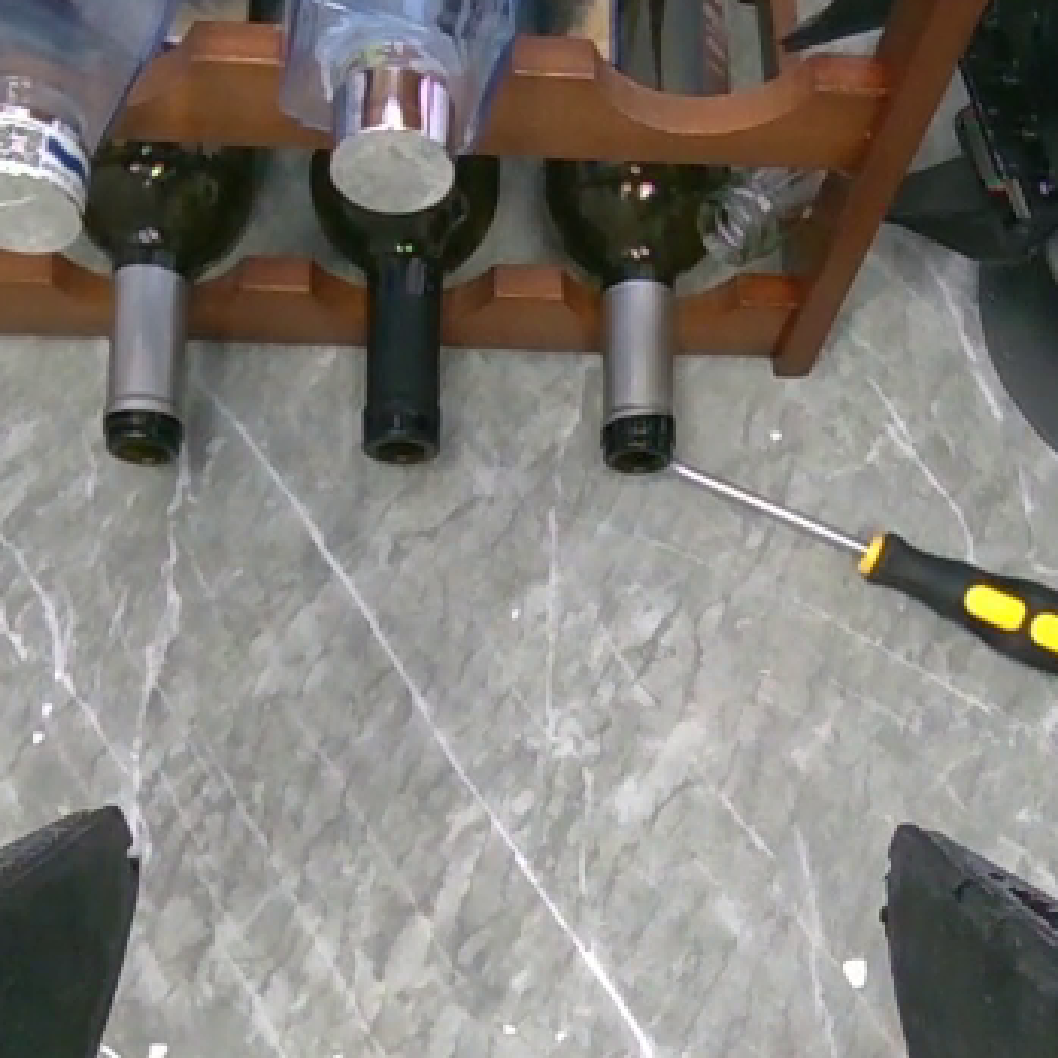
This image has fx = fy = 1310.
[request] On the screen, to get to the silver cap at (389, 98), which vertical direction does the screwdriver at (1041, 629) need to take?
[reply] up
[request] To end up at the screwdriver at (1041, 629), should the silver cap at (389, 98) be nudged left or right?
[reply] right
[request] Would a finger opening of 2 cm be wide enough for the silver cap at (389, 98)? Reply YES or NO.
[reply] NO
